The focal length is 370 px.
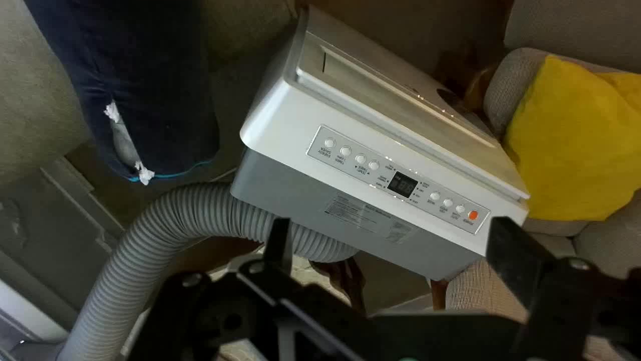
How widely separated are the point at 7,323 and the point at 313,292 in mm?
1447

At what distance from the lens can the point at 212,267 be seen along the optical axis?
1080mm

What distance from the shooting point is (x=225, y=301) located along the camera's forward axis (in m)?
0.110

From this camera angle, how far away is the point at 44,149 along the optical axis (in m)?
0.674

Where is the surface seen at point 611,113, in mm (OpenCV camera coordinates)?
(599, -144, 764)

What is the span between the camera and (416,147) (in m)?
0.557

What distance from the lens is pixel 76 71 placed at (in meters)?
0.460

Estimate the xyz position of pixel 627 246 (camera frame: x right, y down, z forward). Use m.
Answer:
(0.857, 0.179, 1.036)

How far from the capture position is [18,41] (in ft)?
1.800

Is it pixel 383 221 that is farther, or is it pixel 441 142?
pixel 383 221

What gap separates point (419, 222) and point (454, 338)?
511 mm

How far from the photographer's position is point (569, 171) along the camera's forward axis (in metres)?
0.875

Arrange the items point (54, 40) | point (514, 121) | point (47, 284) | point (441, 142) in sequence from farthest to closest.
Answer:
point (47, 284) → point (514, 121) → point (441, 142) → point (54, 40)

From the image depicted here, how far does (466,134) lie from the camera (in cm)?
68.1

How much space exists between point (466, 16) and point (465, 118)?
63.5cm

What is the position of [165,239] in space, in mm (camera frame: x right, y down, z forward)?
(-360, 129, 837)

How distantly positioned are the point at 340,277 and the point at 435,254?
46.3 centimetres

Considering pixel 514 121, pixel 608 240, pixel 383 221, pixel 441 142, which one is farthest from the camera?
pixel 608 240

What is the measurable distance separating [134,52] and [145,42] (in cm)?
1.8

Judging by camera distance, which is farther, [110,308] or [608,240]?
[608,240]

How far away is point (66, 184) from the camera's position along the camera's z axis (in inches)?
54.52

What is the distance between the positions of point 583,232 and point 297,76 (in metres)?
1.119

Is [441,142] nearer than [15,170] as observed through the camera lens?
Yes
